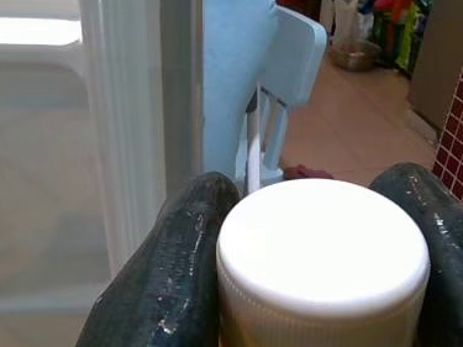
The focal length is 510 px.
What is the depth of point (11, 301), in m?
0.378
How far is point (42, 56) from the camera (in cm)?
27.4
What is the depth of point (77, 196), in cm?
39.0
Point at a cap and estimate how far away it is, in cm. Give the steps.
Pixel: (324, 266)
Opposite edges: (220, 293), (422, 293)
Apparent size = 422 - 220 = 202 px
Physical size ≈ 2.5 cm
Distance from the camera = focal length * physical size / apparent size = 510 * 2.5 / 202 = 6.3 cm
